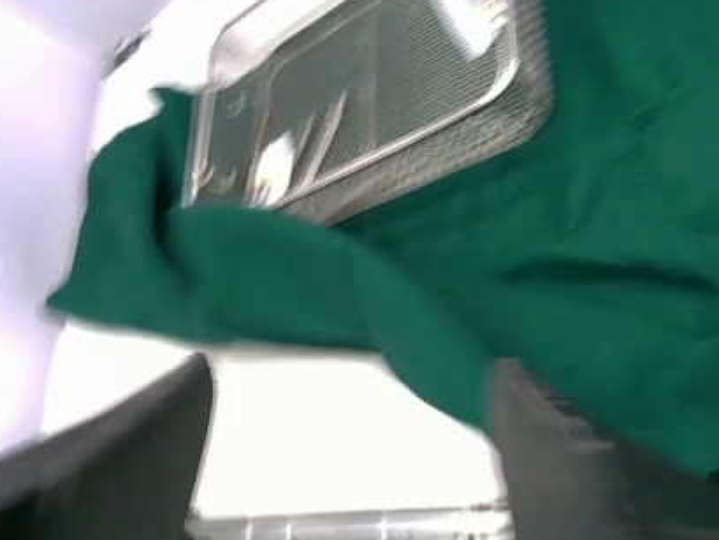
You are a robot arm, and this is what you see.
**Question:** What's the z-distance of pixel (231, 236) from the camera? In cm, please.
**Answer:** 59.7

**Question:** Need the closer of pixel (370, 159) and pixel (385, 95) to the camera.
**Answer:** pixel (370, 159)

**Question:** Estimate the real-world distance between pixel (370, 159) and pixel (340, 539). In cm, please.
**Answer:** 28.0

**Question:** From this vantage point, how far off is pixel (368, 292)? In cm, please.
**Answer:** 50.1

